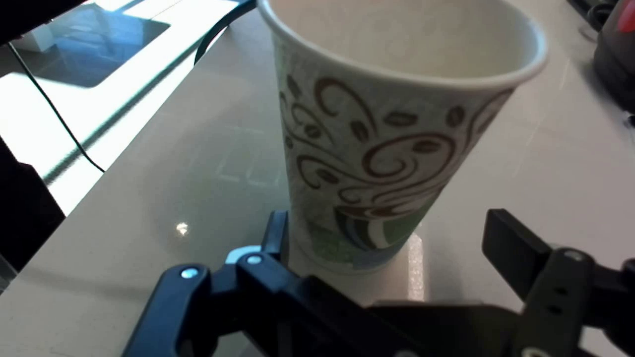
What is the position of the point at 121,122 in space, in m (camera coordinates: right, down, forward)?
(-0.808, -0.238, 1.489)

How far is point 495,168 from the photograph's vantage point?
241 millimetres

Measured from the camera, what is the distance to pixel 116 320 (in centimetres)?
15.1

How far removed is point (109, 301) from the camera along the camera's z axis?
6.13 inches

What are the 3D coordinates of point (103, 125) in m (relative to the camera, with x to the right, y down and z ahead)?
(-0.869, -0.223, 1.469)

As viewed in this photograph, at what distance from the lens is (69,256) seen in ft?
0.552

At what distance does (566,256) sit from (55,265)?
0.203m

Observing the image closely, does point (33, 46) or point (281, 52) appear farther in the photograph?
point (33, 46)

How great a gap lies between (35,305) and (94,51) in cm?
211.7

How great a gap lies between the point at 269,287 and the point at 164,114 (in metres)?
0.188

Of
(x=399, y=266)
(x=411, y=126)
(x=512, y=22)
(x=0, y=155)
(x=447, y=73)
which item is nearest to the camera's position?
(x=411, y=126)

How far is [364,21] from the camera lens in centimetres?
15.0

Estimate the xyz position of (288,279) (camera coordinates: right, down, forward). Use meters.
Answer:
(-0.008, 0.027, 0.099)

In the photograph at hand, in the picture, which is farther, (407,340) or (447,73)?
(447,73)

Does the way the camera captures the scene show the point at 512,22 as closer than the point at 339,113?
No

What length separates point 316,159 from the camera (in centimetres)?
11.7

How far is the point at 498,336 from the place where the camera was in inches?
3.33

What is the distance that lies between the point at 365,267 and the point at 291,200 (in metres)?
0.048

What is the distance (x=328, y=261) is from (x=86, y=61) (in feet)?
6.824

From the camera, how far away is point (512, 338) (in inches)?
2.91

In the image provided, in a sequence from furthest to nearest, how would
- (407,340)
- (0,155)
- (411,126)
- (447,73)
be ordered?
(0,155)
(447,73)
(411,126)
(407,340)

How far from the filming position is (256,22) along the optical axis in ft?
1.161

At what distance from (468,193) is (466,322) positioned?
0.479 feet
